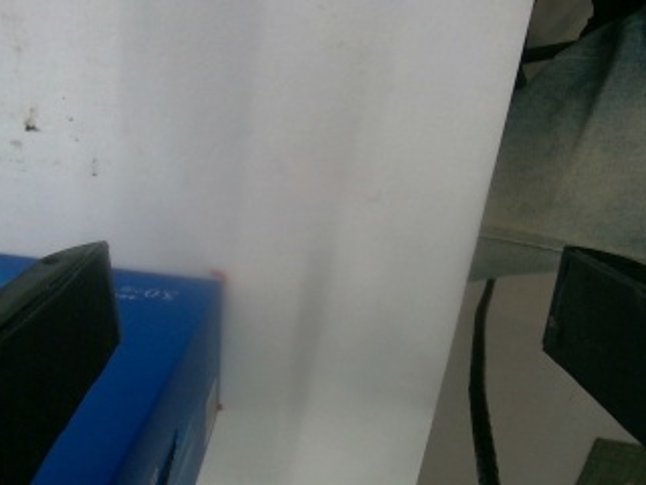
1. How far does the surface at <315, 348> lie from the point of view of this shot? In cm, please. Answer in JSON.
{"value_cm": 27.4}
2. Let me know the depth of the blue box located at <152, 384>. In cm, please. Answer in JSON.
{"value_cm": 16.7}
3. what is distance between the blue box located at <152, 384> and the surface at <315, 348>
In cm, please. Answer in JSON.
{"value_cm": 12.4}
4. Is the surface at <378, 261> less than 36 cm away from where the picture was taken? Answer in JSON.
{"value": true}
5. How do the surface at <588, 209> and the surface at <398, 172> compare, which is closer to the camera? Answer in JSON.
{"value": "surface at <398, 172>"}
